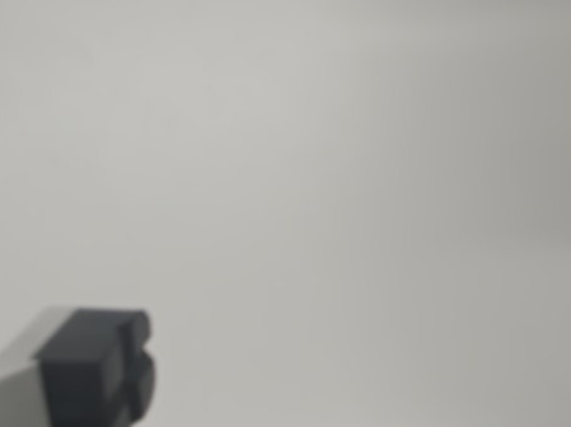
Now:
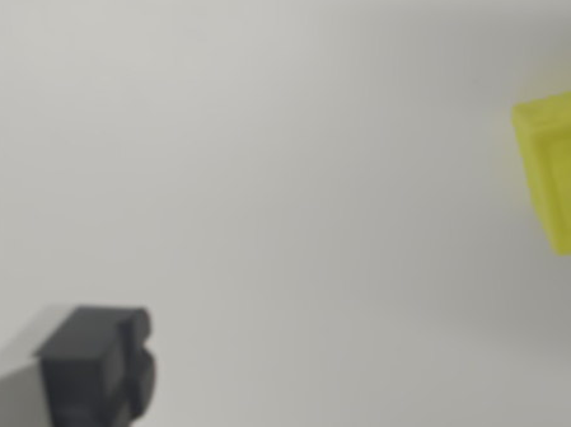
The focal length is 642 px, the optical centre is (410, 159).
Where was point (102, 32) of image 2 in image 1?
[310, 75]
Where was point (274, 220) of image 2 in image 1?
[447, 184]
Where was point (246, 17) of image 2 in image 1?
[406, 43]
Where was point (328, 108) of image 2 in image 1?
[473, 95]
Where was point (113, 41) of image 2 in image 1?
[319, 80]
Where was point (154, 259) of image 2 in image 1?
[367, 229]
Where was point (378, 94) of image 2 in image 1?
[507, 78]
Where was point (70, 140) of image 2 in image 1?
[298, 155]
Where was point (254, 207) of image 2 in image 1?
[432, 177]
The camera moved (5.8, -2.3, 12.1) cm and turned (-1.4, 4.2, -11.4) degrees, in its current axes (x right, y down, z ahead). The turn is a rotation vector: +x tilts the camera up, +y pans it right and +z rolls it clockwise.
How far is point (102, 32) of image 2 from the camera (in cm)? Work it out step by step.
In image 1: (310, 75)
Lens distortion: small
Without the rotation = (310, 75) rotated by (1.4, -4.2, 11.4) degrees = (282, 35)
Disparity in x = 282 - 102 = 180 px
Pixels from centre = 282 - 410 = -128 px
Depth = (focal length * move right - pixels from centre * move ahead) / disparity = (642 * 5.8 - (-128) * 12.1) / 180 = (3723.6 - (-1548.8)) / 180 = 5272.4 / 180 = 29.3 cm
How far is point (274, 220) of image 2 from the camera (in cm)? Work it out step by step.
In image 1: (447, 184)
Lens distortion: small
Without the rotation = (447, 184) rotated by (1.4, -4.2, 11.4) degrees = (396, 171)
Disparity in x = 396 - 274 = 122 px
Pixels from centre = 396 - 410 = -14 px
Depth = (focal length * move right - pixels from centre * move ahead) / disparity = (642 * 5.8 - (-14) * 12.1) / 122 = (3723.6 - (-169.4)) / 122 = 3893 / 122 = 31.9 cm
